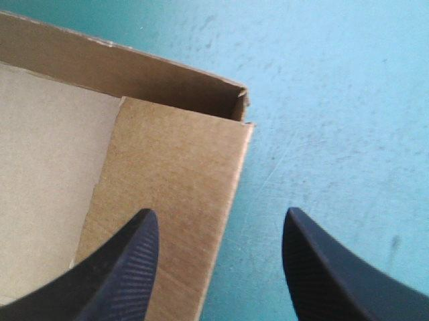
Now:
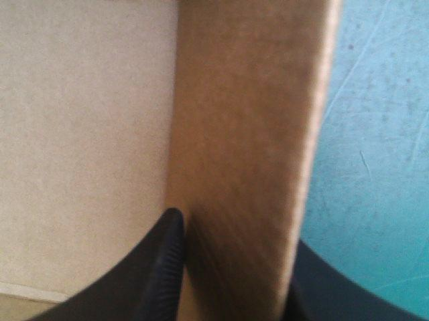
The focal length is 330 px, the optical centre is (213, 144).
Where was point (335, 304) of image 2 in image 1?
on the gripper
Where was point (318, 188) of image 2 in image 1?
[247, 243]
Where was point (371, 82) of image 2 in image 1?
[283, 180]
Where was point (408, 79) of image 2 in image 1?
[304, 181]
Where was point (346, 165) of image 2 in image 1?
[266, 230]
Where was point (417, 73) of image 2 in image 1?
[309, 178]
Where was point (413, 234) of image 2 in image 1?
hidden
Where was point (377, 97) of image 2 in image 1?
[286, 189]
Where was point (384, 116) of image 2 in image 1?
[290, 201]
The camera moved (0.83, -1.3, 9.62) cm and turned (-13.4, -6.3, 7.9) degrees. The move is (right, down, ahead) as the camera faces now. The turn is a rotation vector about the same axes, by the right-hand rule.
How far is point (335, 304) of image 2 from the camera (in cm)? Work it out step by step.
Match in image 1: it moves with the camera, so can't triangulate
Depth ~ 6.4 cm
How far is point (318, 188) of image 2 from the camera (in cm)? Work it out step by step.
Match in image 1: (247, 243)
Lens distortion: small
With the camera's turn undone = (247, 243) rotated by (13.4, 6.3, -7.9) degrees = (290, 156)
Parallax in y = 156 - 188 = -32 px
Pixels from centre = 156 - 144 = 12 px
Depth = (focal length * move down - pixels from centre * move ahead) / parallax = (330 * (-1.3) - 12 * 9.62) / (-32) = (-429 - 115.44) / (-32) = -544.44 / (-32) = 17.0 cm
